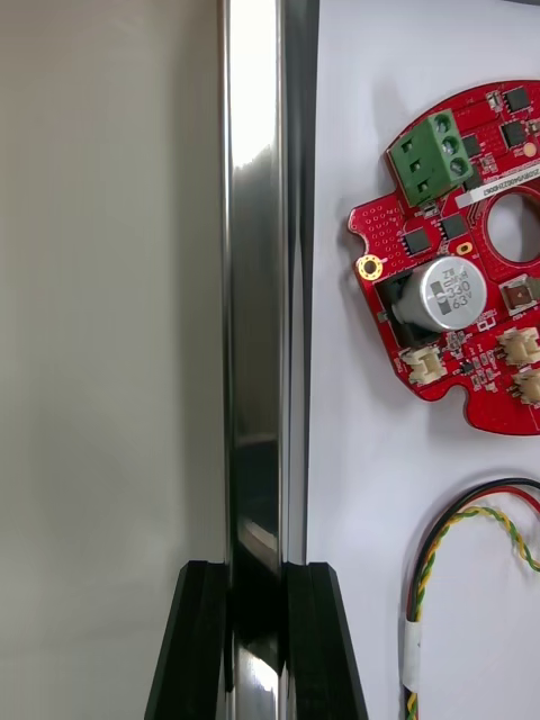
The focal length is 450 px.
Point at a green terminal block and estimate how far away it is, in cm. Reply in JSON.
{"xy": [435, 163], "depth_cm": 10.8}
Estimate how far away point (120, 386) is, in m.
0.11
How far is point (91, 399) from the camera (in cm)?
11.0
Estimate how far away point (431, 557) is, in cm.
13.2
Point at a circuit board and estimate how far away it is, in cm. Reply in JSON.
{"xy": [500, 361], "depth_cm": 12.2}
